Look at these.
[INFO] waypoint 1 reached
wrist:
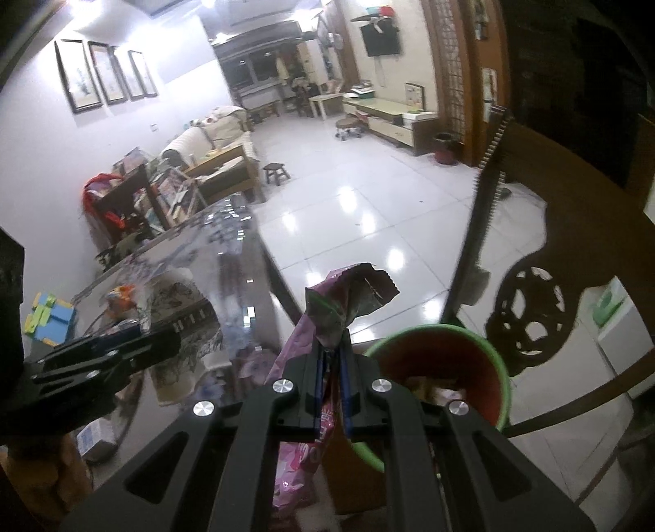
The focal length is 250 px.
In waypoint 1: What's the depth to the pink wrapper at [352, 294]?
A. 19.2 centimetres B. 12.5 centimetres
B
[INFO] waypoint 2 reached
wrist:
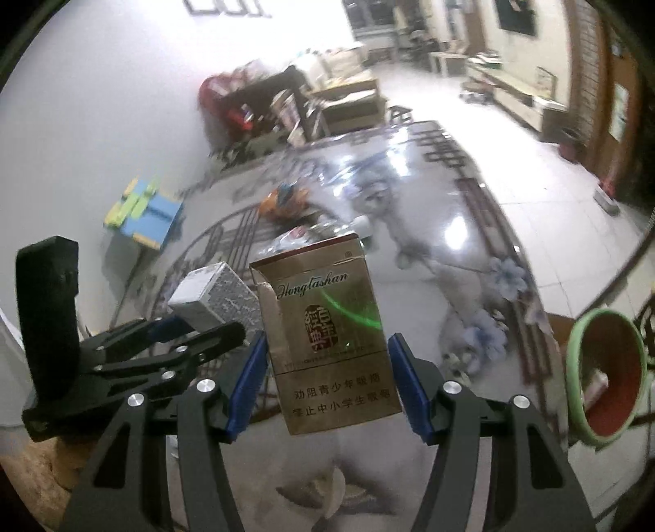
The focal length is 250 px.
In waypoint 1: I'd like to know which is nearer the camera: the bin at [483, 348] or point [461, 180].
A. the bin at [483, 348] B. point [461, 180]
A
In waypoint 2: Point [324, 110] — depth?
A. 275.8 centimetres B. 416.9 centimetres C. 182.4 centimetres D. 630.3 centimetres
C
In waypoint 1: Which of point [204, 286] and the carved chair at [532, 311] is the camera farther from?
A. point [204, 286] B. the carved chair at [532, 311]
A
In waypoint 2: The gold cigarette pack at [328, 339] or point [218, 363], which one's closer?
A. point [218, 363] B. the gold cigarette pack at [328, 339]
B
